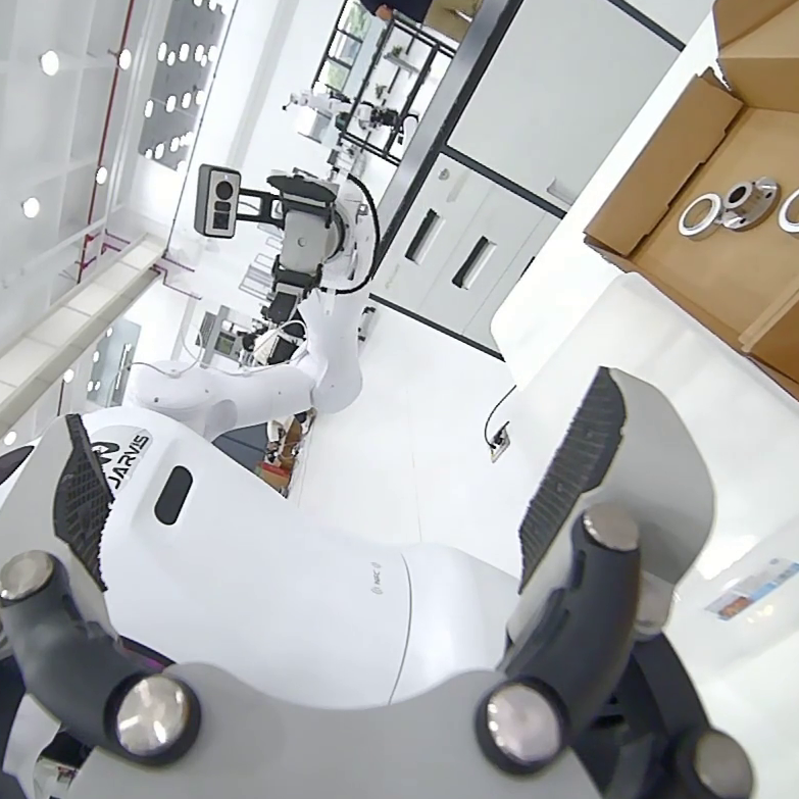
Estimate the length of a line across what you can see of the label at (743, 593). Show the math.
Physical size ~ 6.7 cm
Opposite edges: (714, 614), (790, 561)
Size in the image = sqrt((790 - 714)**2 + (614 - 561)**2) = 93 px
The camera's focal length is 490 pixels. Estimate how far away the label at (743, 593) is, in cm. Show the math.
Distance from the camera = focal length * physical size / size in the image = 490 * 6.7 / 93 = 35.3 cm
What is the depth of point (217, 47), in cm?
609.1
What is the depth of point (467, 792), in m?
0.050
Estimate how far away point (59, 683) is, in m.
0.061
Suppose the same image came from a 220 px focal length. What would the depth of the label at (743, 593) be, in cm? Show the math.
Distance from the camera = focal length * physical size / size in the image = 220 * 6.7 / 93 = 15.8 cm
